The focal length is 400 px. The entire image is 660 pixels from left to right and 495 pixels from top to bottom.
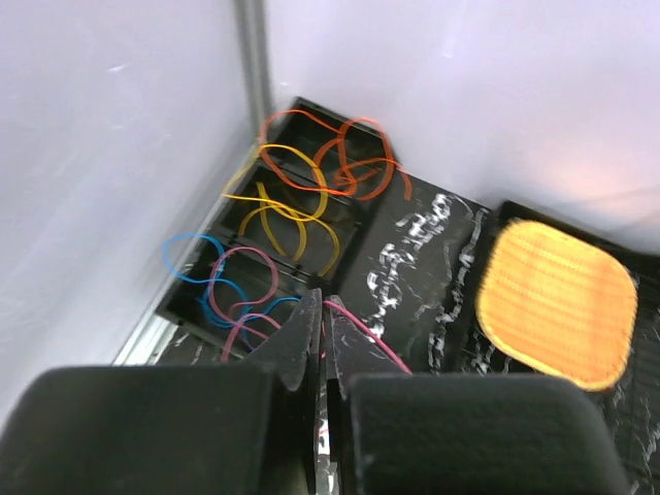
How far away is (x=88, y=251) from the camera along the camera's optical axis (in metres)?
0.403

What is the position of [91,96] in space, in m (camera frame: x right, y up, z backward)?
(-0.196, 0.127, -0.325)

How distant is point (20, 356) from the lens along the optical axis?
1.227 feet

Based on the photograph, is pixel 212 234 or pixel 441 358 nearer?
pixel 212 234

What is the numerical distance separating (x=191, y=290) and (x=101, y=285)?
0.320 feet

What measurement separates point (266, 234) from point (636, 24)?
463mm

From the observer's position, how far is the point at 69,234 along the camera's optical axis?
1.207 feet

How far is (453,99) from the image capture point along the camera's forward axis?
482mm

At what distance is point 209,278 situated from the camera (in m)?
0.497

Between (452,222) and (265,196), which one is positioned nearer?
(265,196)

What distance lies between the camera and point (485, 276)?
0.531 meters

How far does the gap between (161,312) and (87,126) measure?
0.707 feet

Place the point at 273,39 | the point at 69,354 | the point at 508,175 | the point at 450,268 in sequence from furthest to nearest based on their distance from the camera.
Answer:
1. the point at 450,268
2. the point at 508,175
3. the point at 273,39
4. the point at 69,354

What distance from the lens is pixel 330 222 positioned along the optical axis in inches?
23.46

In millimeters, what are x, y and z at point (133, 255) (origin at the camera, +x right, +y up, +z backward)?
(-241, -5, -487)

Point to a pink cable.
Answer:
(380, 342)

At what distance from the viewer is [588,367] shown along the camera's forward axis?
50.0cm

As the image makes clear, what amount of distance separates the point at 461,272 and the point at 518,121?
225mm
